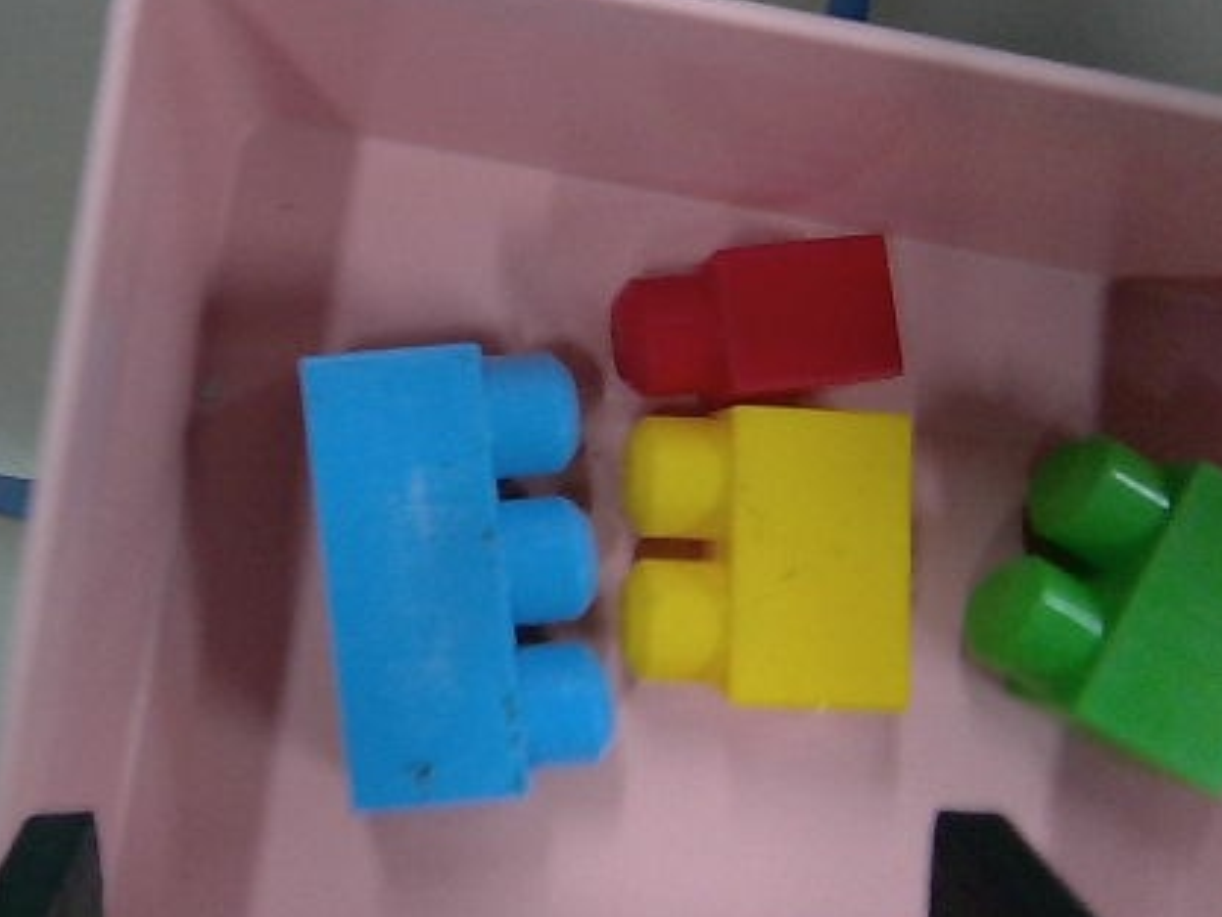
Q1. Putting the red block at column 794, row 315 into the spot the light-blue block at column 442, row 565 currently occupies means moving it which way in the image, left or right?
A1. left

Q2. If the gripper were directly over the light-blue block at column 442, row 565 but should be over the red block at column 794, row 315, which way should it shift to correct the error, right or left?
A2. right

